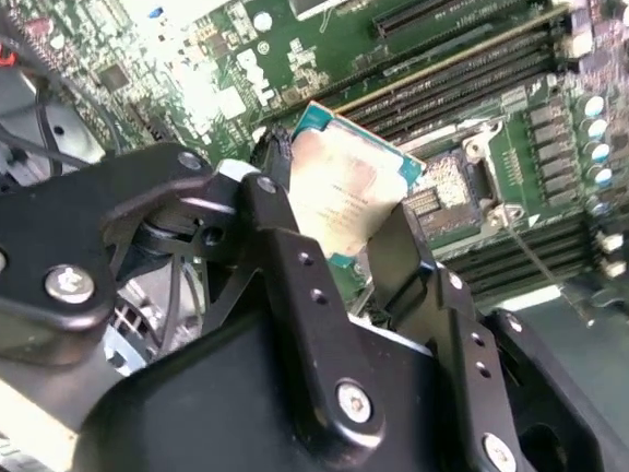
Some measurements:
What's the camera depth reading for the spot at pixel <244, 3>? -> 18.8 cm.
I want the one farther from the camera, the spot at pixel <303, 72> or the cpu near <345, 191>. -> The spot at pixel <303, 72>.
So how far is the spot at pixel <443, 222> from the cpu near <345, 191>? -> 11.4 cm.
